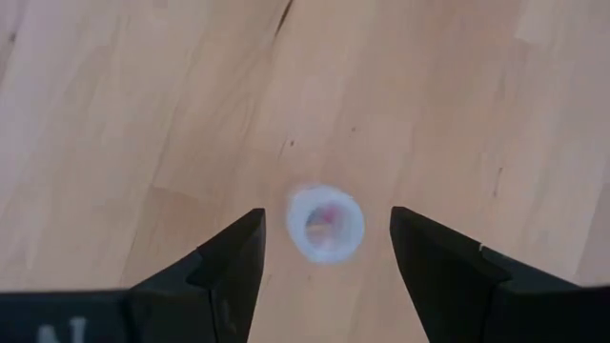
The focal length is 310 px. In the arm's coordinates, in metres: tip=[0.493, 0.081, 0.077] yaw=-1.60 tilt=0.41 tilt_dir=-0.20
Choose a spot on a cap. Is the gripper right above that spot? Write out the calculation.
Cap: pixel (325, 222)
Where the gripper would land: (313, 206)
Gap right in the image: about 0.007 m
Gap up in the image: about -0.010 m
Image right, in the arm's axes = (cos(yaw), sin(yaw)) = (cos(-1.60), sin(-1.60)) = (-0.029, -1.000)
Image up, in the arm's axes = (-sin(yaw), cos(yaw)) = (1.000, -0.029)
Move = gap right * image right + gap up * image up = 0.007 * (-0.029, -1.000) + (-0.010) * (1.000, -0.029) = (-0.010, -0.007) m
Goal = tip + move = (0.493, 0.081) + (-0.010, -0.007) = (0.483, 0.074) m
Length of the move = sqrt((-0.010)^2 + (-0.007)^2) = 0.012 m
Lined up (within 0.02 m)? 0.012 < 0.02, so yes
